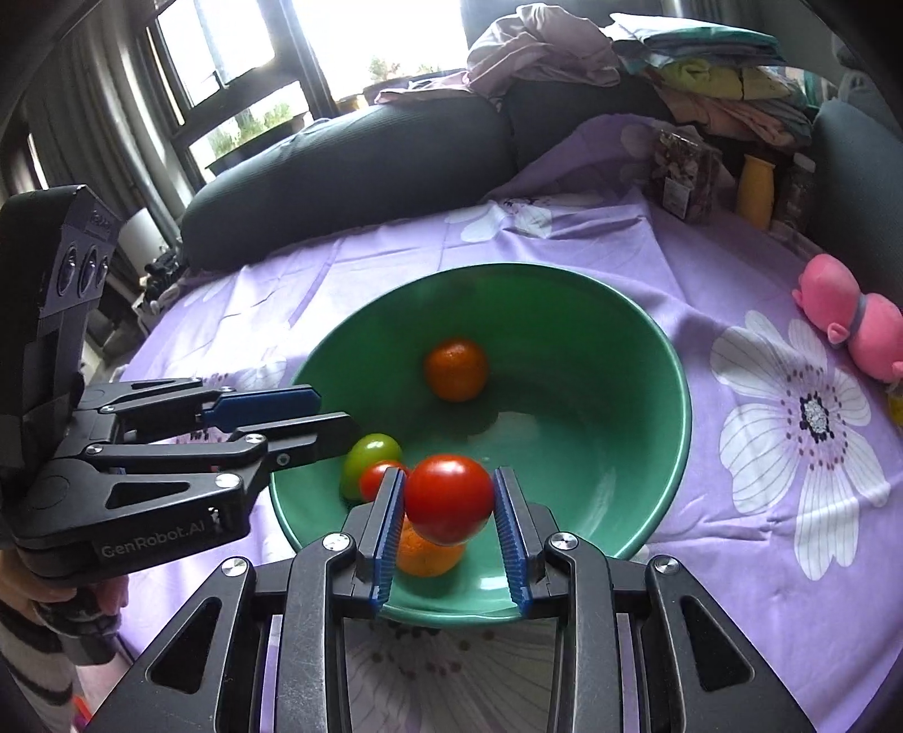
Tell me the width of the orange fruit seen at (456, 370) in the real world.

Around 4.3 centimeters, I'd say.

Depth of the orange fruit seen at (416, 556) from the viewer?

About 15.1 centimeters.

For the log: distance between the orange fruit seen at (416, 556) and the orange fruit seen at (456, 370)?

Best guess: 11.7 centimeters.

